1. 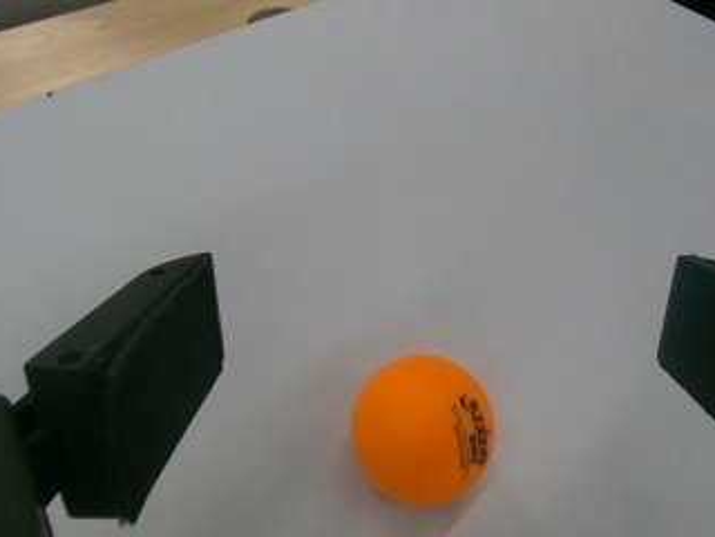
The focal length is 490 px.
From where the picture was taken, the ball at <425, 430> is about 0.121 m away.
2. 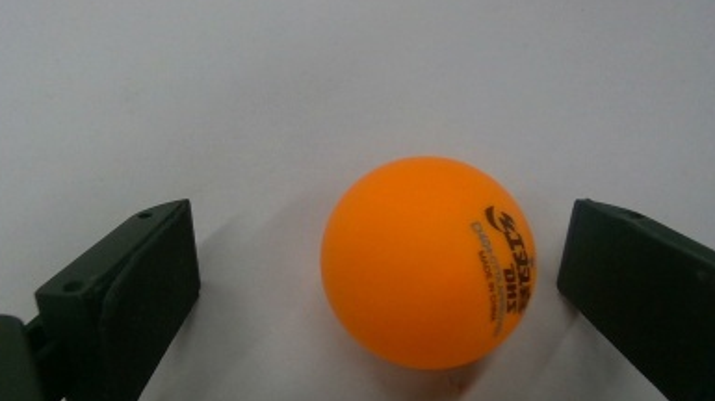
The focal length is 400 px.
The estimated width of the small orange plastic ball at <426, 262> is 0.036 m.
